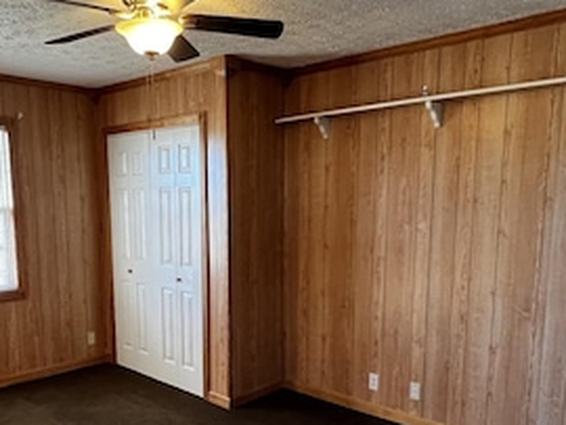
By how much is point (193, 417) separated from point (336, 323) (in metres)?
1.21

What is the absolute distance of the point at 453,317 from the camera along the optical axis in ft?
11.3

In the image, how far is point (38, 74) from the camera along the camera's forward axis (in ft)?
14.1

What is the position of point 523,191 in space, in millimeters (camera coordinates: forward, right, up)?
(3189, 1299, 91)

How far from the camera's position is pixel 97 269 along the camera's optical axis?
4.95 m

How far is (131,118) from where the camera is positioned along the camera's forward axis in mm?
4628

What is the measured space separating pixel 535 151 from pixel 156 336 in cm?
306

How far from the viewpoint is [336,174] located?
4.04 m

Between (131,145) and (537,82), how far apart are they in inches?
118

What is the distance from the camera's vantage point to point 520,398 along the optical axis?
3.16m

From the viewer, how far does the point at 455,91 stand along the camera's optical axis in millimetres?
3438

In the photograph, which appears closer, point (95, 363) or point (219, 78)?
point (219, 78)

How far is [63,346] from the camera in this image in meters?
4.69

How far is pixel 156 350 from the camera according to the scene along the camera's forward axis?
4.53 metres

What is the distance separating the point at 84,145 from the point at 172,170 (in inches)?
40.8

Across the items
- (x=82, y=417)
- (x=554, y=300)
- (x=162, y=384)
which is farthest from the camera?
(x=162, y=384)

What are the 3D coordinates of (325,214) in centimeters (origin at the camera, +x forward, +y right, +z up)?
(410, 30, -4)

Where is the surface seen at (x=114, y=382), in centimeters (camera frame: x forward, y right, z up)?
(446, -139, -141)

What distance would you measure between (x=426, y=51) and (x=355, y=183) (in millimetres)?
914

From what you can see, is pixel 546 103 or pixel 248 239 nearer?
pixel 546 103

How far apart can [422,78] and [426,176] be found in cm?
59

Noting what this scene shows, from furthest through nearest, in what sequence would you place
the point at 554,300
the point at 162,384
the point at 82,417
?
the point at 162,384 > the point at 82,417 > the point at 554,300

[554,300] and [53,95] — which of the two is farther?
[53,95]
